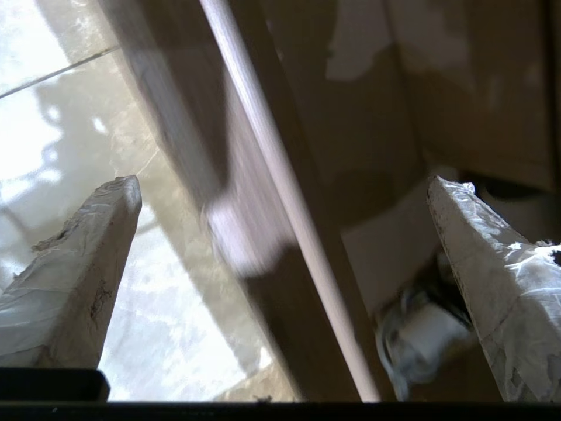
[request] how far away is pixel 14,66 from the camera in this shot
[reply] 42.3 centimetres
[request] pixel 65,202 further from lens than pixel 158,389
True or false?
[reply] false
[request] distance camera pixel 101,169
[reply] 48.9 centimetres
